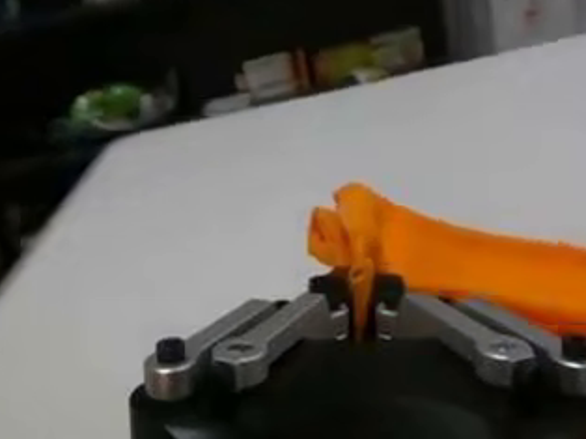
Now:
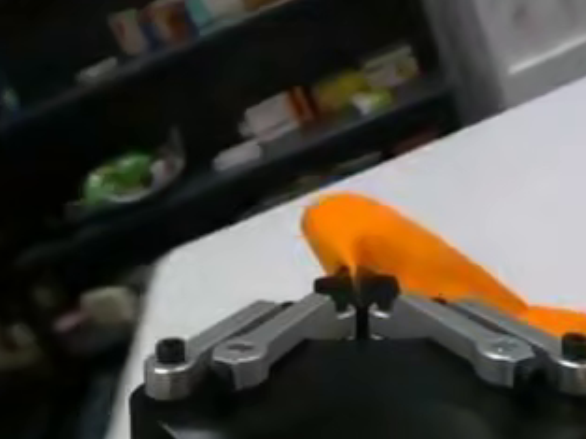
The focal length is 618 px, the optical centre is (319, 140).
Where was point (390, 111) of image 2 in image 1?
hidden
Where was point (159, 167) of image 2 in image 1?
[148, 102]
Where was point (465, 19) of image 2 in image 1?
[477, 8]
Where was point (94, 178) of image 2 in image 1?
[82, 100]
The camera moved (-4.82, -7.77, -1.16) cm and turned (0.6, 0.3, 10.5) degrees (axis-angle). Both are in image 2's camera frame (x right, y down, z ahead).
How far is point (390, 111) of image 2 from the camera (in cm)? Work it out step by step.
Same point in image 1: hidden, so can't triangulate
Depth ≈ 161.8 cm
